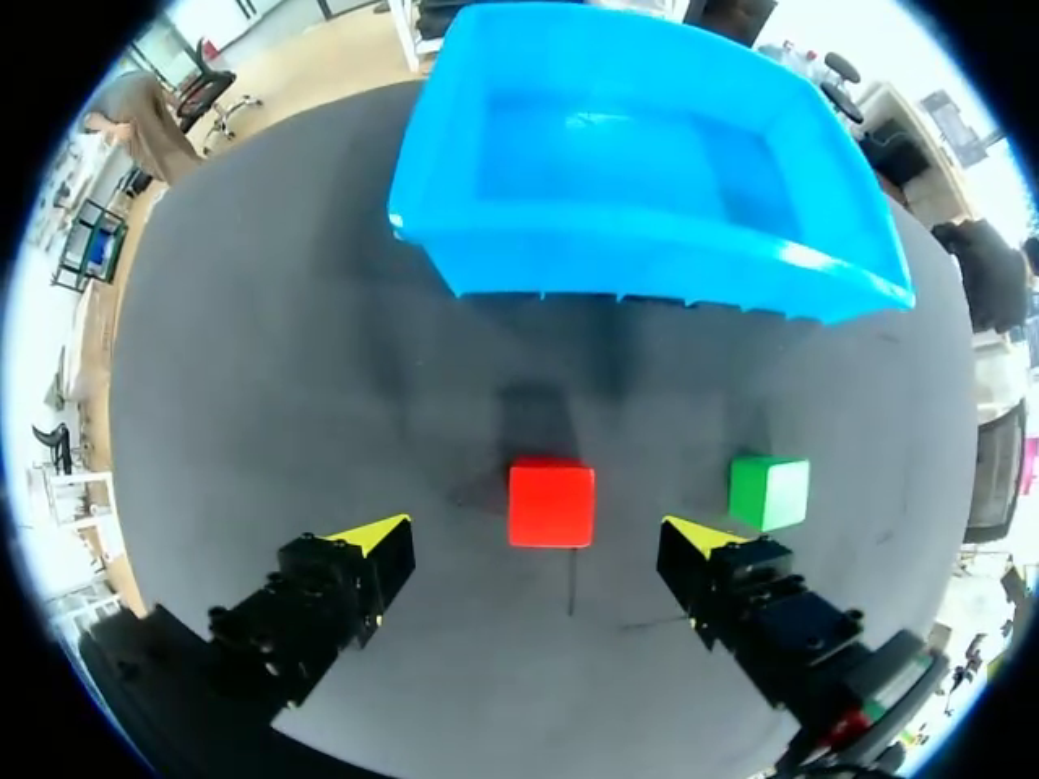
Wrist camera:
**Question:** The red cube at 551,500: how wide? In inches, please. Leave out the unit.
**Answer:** 1.1

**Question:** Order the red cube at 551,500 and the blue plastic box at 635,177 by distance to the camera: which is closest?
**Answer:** red cube

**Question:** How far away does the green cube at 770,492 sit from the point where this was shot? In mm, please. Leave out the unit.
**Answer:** 115

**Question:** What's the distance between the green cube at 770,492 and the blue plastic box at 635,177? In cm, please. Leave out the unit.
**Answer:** 16.7

